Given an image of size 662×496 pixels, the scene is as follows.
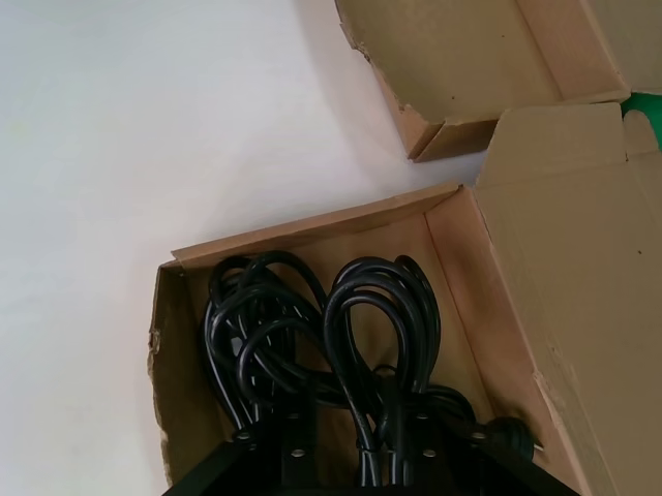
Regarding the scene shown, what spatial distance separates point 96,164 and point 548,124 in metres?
0.308

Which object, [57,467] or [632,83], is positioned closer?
[57,467]

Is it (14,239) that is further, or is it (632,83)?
(632,83)

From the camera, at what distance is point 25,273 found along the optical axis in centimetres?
24.4

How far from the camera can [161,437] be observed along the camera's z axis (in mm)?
192

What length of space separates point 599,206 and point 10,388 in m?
0.404

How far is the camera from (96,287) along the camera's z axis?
0.250m

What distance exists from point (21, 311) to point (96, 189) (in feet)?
0.283

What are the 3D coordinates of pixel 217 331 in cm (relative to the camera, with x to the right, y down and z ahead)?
(-5.4, 3.8, 19.0)

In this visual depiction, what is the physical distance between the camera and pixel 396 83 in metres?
0.326

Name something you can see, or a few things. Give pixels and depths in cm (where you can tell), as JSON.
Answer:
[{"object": "black power cords", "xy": [310, 331]}, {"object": "wider cardboard box", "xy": [310, 228], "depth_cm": 22.8}]

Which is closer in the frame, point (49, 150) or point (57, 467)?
point (57, 467)

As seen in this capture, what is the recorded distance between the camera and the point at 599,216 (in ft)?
0.970

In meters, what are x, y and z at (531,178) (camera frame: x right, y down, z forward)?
(0.137, -0.050, 0.279)

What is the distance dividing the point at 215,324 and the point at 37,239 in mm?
150

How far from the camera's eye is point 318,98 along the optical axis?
0.314 meters

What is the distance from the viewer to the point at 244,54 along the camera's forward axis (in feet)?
1.020

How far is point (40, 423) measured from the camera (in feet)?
0.745
